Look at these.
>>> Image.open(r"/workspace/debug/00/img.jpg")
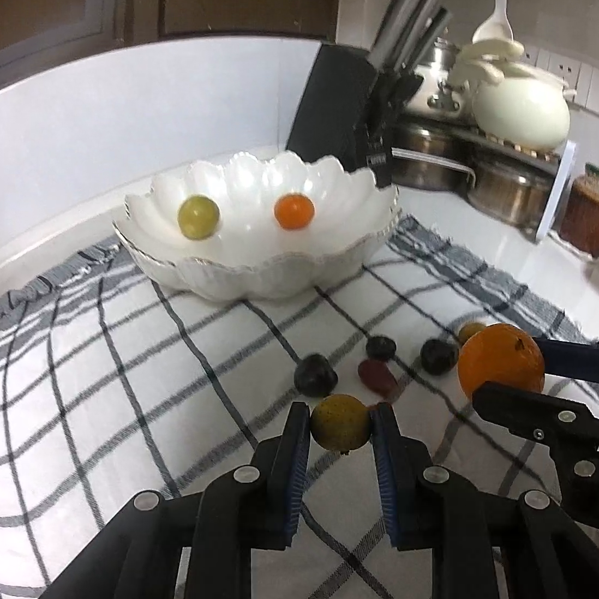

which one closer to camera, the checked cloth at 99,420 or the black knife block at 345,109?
The nearer one is the checked cloth.
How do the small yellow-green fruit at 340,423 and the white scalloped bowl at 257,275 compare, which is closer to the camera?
Closer: the small yellow-green fruit
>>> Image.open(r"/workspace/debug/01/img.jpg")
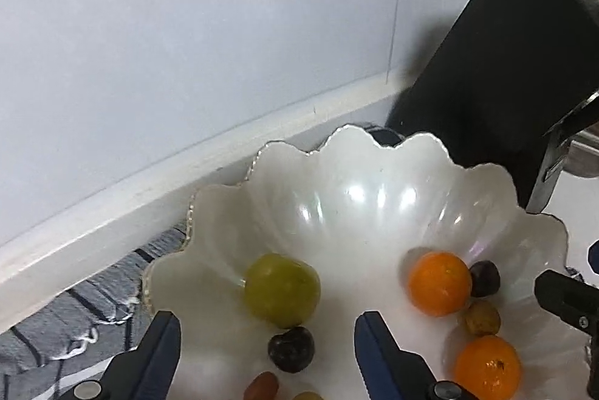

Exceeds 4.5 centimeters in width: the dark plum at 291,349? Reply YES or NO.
NO
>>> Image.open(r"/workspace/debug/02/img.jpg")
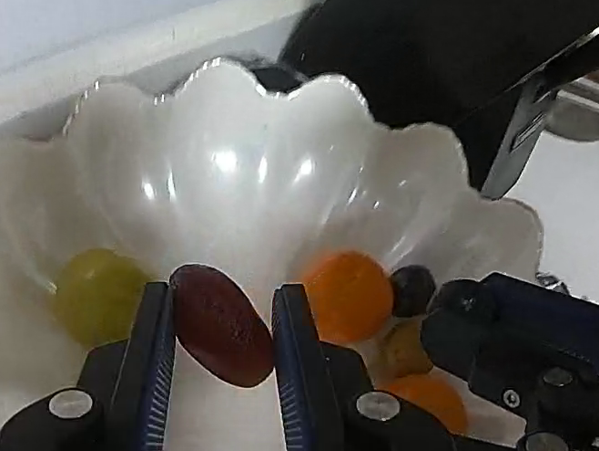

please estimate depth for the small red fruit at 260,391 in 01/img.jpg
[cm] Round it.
I'd estimate 20 centimeters.
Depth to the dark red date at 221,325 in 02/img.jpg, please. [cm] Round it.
Depth: 12 centimeters.
